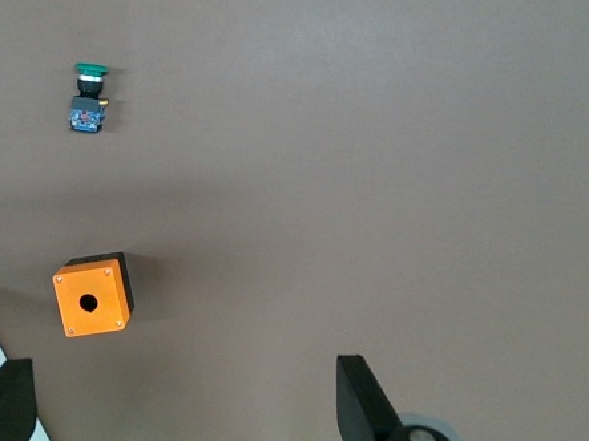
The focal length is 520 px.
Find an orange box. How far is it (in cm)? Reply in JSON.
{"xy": [91, 286], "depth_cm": 59.5}
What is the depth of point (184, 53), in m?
0.61
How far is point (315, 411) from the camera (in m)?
0.68
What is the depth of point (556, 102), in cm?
60.1
